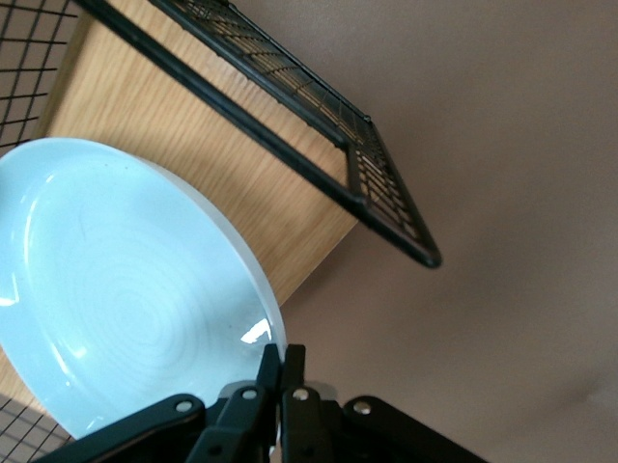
| the spot at (96, 437) z distance from camera (metres) | 0.098 |
| true distance the spot at (568, 180) to the spot at (96, 437) (metres) | 0.379 |
| the spot at (568, 180) depth (from camera) (metres) | 0.327 |
| distance from camera to the spot at (89, 68) (metres) | 0.175 |
| depth of the spot at (536, 341) (metres) | 0.401 |
| the spot at (336, 418) depth estimate (metres) | 0.112 |
